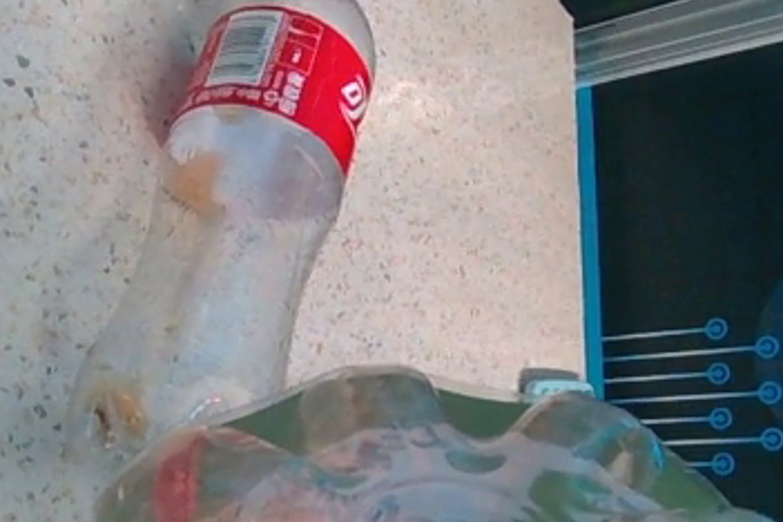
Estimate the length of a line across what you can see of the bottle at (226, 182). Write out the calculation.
Real size ≈ 6.1 cm
Opposite edges: (160, 158), (332, 221)
Size in the image = √((332 − 160)² + (221 − 158)²) = 183 px
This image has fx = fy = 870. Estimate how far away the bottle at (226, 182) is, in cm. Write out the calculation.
Distance from the camera = focal length × real size ÷ size in the image = 870 × 6.1 ÷ 183 = 29.0 cm
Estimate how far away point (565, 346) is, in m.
0.652
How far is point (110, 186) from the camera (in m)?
0.287
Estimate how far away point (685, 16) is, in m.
0.709
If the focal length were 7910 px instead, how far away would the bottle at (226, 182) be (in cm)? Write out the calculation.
Distance from the camera = focal length × real size ÷ size in the image = 7910 × 6.1 ÷ 183 = 263.7 cm
